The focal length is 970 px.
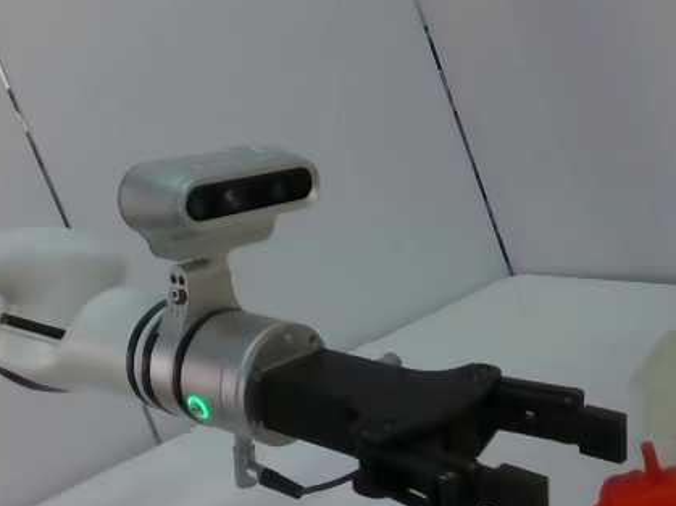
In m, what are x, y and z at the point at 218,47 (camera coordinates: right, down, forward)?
(-0.113, -0.195, 0.928)

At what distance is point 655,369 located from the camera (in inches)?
20.03

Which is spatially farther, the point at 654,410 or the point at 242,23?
the point at 242,23

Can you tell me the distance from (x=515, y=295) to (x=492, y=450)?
0.36 m

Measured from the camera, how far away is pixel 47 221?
882 mm

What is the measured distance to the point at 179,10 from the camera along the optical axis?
2.994 feet

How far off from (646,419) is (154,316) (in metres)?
0.25

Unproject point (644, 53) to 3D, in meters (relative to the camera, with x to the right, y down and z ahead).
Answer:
(0.238, -0.155, 0.749)

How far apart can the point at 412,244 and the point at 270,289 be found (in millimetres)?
159

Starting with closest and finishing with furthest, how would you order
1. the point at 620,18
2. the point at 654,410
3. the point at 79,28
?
the point at 654,410 < the point at 620,18 < the point at 79,28

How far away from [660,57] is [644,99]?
0.04 m

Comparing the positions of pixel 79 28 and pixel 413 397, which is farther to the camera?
pixel 79 28

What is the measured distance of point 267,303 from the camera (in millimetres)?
959

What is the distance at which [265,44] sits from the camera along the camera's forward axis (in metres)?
0.94

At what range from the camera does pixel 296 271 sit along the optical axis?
0.97m

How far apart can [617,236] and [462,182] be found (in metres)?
0.21

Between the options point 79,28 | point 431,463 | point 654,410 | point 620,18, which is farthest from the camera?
point 79,28

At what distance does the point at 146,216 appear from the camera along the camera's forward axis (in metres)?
0.44

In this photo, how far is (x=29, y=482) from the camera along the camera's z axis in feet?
2.90

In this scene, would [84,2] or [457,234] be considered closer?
[84,2]

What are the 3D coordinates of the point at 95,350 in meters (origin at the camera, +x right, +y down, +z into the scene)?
(-0.120, 0.049, 0.496)

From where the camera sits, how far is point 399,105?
3.276ft

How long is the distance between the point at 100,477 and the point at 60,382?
0.40 metres
